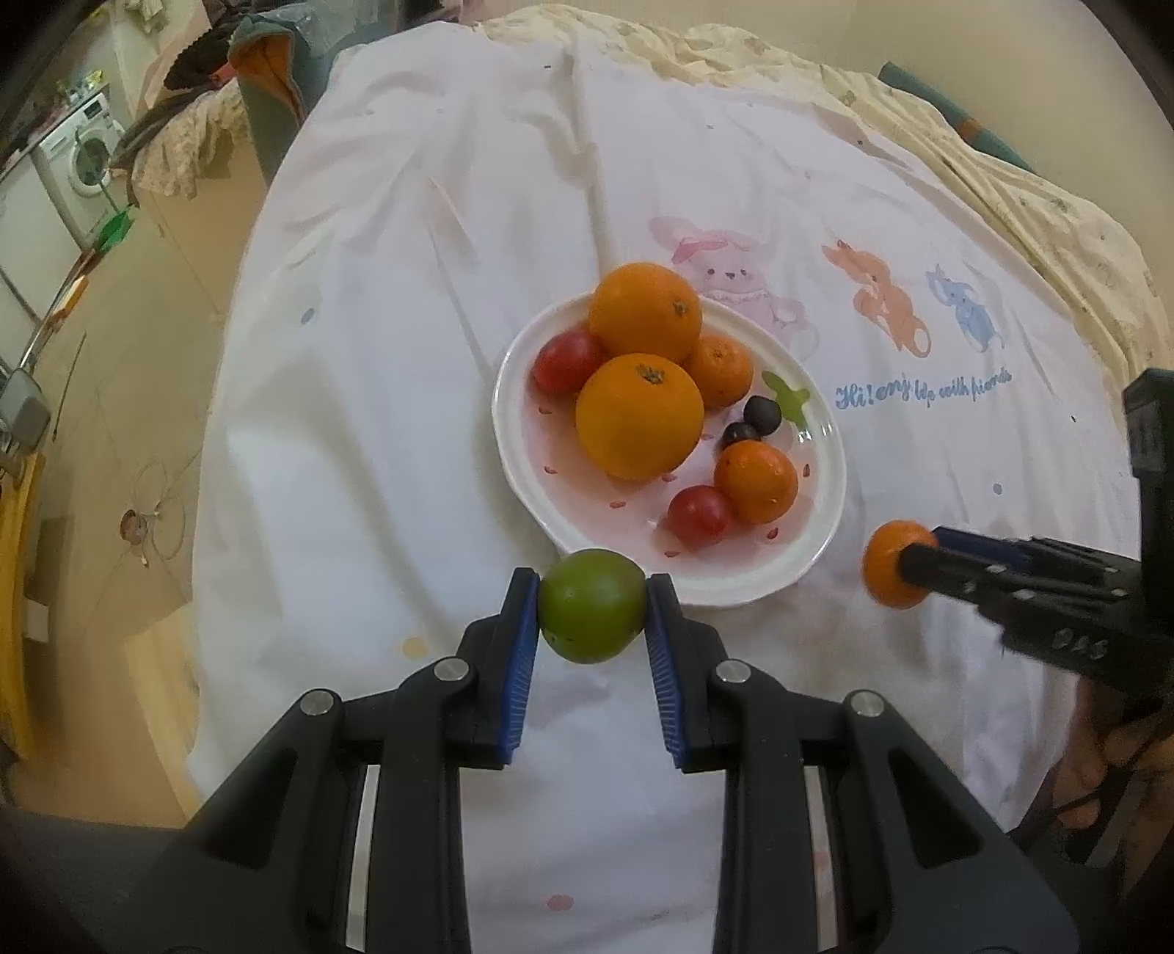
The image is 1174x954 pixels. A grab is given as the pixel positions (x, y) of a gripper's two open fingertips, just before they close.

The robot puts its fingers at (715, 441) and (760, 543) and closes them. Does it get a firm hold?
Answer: Yes

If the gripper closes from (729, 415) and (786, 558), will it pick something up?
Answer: No

